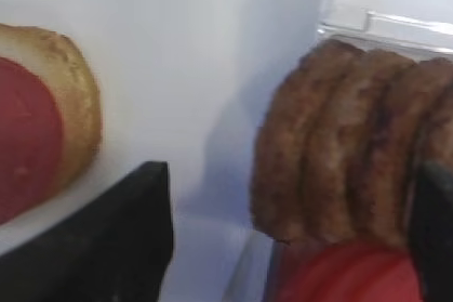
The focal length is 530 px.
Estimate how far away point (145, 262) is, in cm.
10.3
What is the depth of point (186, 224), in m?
0.28
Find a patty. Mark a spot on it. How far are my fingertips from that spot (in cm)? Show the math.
Where the fingertips would meet: at (291, 201), depth ≈ 12.2 cm
Patty: at (304, 92), depth ≈ 19.7 cm
Ahead = object depth - fingertip depth = 19.7 - 12.2 = 7.5 cm
Right of the fingertips ≈ 0.4 cm
Down from the fingertips ≈ -2.5 cm
Straight-line distance = sqrt(ahead^2 + right^2 + down^2) = sqrt(7.5^2 + 0.4^2 + (-2.5)^2) = 7.9 cm
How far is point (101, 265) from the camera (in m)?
0.08
